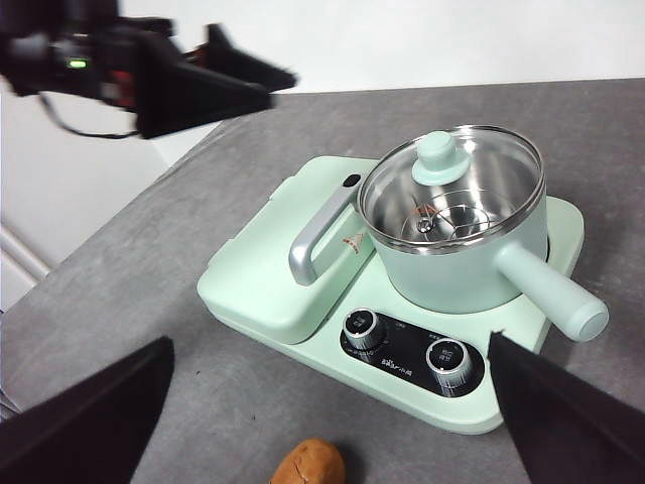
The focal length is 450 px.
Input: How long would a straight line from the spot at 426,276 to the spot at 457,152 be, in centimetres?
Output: 10.5 cm
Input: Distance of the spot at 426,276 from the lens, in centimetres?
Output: 37.7 cm
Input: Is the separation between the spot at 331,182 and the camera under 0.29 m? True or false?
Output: false
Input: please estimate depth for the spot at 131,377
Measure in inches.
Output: 3.9 in
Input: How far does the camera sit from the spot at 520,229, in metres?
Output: 0.346 m
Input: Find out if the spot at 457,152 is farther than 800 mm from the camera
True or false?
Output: false
